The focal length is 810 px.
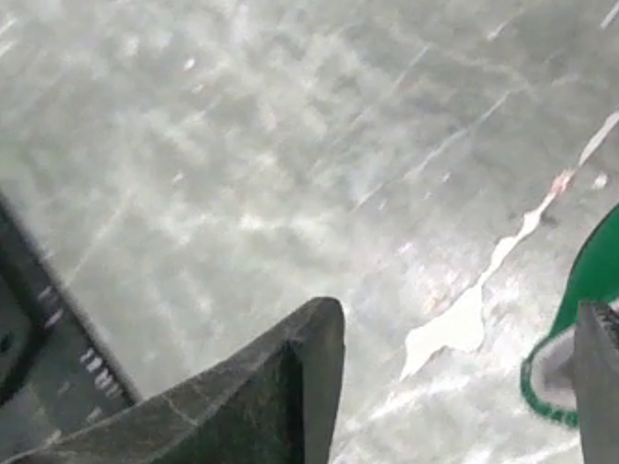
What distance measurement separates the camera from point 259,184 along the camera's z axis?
307 millimetres

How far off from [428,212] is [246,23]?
10.6cm

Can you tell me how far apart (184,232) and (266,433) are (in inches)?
9.18

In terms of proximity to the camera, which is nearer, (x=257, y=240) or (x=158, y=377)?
(x=257, y=240)

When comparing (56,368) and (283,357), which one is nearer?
(283,357)

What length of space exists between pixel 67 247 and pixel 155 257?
0.054 metres

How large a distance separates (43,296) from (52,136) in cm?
7.0

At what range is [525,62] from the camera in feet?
0.785

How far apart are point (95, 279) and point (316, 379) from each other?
0.251 m

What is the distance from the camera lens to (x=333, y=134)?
0.286 m

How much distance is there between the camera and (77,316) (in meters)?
0.373

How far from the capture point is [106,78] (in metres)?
0.360

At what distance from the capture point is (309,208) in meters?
0.292

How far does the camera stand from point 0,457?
0.397 m

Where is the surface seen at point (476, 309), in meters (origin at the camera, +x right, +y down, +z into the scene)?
(0.053, 0.024, 0.250)

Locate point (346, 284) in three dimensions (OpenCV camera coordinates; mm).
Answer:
(14, 18, 282)

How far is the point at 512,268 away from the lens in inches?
9.53

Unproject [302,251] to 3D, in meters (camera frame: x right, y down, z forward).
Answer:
(-0.002, 0.007, 0.295)

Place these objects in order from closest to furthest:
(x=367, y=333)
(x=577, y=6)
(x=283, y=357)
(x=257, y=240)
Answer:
(x=283, y=357) < (x=577, y=6) < (x=367, y=333) < (x=257, y=240)

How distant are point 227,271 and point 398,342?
0.260 ft

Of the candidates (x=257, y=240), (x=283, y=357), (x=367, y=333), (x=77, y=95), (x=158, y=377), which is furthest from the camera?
(x=77, y=95)

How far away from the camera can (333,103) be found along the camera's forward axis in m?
0.286

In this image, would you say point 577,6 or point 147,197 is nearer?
point 577,6
